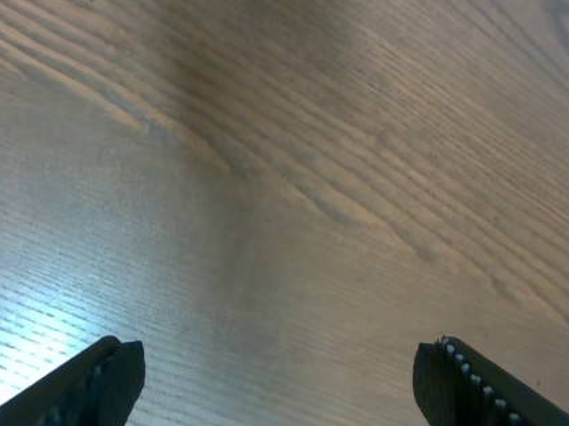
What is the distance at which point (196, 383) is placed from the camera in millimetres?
300

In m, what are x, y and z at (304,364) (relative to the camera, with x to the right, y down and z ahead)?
(0.015, 0.111, 0.324)

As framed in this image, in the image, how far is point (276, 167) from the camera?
12.19 inches

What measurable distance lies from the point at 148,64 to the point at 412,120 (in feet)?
0.645

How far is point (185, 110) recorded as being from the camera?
0.946 ft

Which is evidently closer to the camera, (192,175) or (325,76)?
(192,175)

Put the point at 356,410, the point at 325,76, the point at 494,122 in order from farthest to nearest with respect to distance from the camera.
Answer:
the point at 494,122
the point at 356,410
the point at 325,76

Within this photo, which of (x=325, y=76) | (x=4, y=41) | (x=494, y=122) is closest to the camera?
(x=4, y=41)

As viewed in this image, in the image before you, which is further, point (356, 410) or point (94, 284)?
point (356, 410)

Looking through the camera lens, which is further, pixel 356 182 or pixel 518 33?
pixel 518 33

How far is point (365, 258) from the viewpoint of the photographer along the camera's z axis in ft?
1.098

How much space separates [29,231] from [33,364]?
8.2cm

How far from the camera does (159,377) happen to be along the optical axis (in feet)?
0.961

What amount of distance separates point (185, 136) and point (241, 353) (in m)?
0.154

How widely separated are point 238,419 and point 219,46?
0.258m

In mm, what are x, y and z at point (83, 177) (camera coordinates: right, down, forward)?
(-125, -22, 272)

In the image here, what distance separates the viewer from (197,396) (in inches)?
11.86

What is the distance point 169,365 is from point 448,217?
0.239 m

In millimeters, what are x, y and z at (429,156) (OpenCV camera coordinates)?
(114, -45, 348)

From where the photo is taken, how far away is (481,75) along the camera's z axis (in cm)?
35.9

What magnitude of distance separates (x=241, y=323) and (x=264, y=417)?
0.235 ft

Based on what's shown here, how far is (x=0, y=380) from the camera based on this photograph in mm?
264

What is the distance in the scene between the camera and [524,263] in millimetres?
383
